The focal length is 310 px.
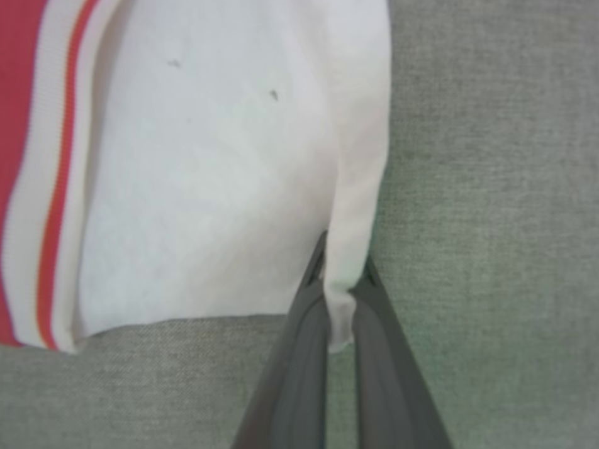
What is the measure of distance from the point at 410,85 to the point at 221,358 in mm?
99

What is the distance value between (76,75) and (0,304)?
0.225 feet

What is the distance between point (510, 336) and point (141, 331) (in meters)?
0.118

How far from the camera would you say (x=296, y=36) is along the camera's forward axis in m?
0.081

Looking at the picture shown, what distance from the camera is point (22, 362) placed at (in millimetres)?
100

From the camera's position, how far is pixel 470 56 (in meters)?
0.082

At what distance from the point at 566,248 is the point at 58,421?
0.575ft

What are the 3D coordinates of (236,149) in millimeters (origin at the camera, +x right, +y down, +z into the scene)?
(-17, -20, 86)

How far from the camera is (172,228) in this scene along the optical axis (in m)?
0.090

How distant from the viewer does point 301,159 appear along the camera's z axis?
0.085 meters

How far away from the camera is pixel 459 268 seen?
0.299 ft

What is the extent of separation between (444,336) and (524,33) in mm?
97

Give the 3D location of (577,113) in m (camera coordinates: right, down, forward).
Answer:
(0.086, -0.035, 0.083)

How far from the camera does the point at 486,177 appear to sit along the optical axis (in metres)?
0.086

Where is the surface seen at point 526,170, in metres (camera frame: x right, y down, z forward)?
(0.070, -0.017, 0.086)

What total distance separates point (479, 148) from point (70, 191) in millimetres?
117

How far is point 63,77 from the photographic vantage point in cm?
8.4

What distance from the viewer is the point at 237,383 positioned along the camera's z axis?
0.100 meters
